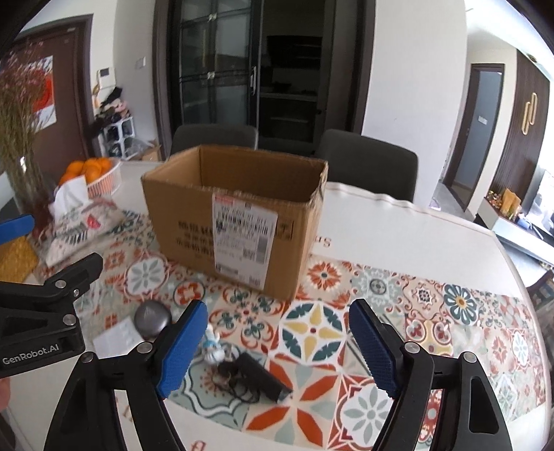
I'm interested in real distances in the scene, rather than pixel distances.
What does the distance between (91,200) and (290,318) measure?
19.43 inches

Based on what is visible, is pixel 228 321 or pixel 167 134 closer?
pixel 228 321

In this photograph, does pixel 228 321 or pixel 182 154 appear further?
pixel 182 154

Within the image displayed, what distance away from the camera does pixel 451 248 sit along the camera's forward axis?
0.41 m

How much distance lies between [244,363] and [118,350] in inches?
6.70

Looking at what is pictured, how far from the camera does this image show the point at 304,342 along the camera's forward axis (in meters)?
0.25

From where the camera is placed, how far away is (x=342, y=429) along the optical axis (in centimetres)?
15.7

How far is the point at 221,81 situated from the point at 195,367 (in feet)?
5.60

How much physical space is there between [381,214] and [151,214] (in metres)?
0.48

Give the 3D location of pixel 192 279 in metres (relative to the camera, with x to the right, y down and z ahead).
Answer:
(-0.132, 0.083, 0.323)

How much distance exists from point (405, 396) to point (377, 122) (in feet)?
4.68

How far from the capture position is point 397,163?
67.6 cm

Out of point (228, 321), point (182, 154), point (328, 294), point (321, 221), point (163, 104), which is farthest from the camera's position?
point (163, 104)

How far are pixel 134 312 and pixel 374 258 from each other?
41.2 centimetres

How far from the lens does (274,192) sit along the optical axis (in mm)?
372

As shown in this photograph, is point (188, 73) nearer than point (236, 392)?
No

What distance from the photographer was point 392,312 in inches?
11.16

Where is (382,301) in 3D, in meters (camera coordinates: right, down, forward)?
(0.163, 0.114, 0.301)

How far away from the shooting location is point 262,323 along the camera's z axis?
0.889ft

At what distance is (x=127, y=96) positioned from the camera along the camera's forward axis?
1429mm

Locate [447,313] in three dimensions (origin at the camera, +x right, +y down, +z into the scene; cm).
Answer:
(29.1, 14.2, 27.4)

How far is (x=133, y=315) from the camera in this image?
0.26 m

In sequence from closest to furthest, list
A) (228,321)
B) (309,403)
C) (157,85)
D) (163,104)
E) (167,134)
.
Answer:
(309,403)
(228,321)
(157,85)
(163,104)
(167,134)
